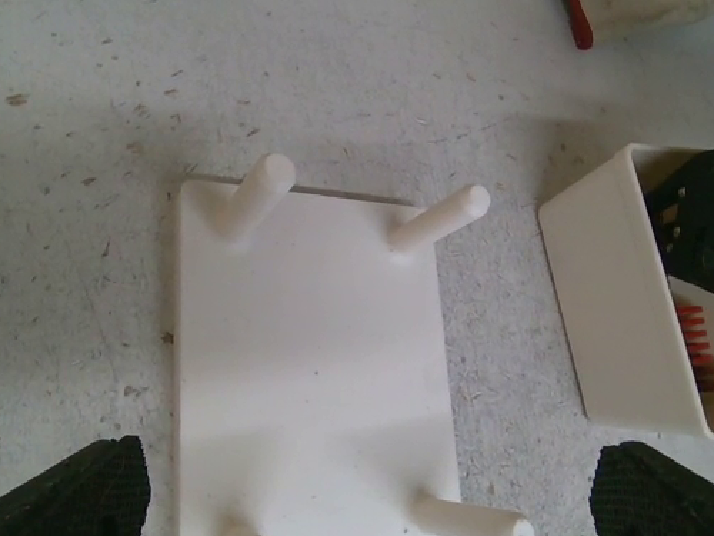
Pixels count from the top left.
### does the spot at pixel x=193, y=352 sit closer to the lens than the spot at pixel x=456, y=483 does
Format: JSON
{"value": true}

### The spot at pixel x=423, y=388 further away than the spot at pixel x=401, y=93? Format: JSON
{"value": false}

### Which of the spot at pixel x=434, y=378 or the spot at pixel x=627, y=522 is the shorter distance from the camera? Format: JSON
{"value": "spot at pixel x=627, y=522"}

### What's the z-distance of the spot at pixel x=450, y=463 from the camera? Measure in m. Format: JSON
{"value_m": 0.245}

### What distance separates the spot at pixel x=401, y=93 from the spot at pixel x=193, y=352? Measure in m. Format: JSON
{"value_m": 0.183}

